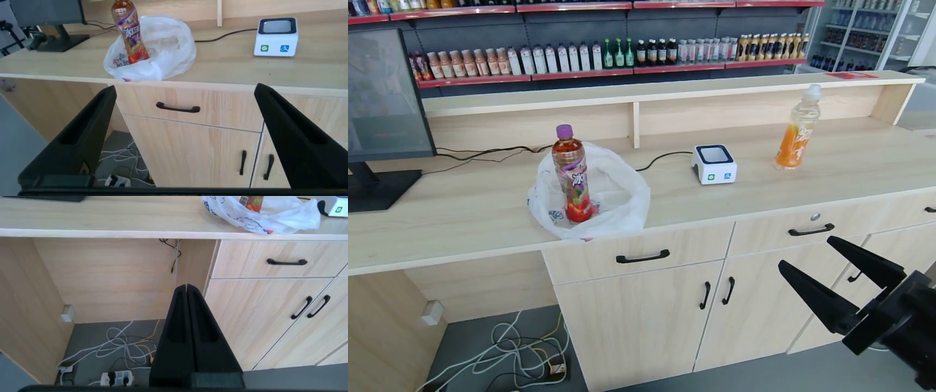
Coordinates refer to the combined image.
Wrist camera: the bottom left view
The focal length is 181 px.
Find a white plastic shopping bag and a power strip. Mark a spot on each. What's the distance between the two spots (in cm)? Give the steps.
White plastic shopping bag: pixel (283, 218), depth ≈ 40.1 cm
Power strip: pixel (117, 375), depth ≈ 105.4 cm
Difference in the image plane ≈ 84.9 cm
Depth difference = 105.4 − 40.1 = 65.3 cm
Distance = √(difference in the image plane² + depth difference²) = √(84.9² + 65.3²) = 107.1 cm
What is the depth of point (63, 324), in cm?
113.5
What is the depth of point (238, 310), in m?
0.668
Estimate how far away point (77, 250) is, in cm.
91.8
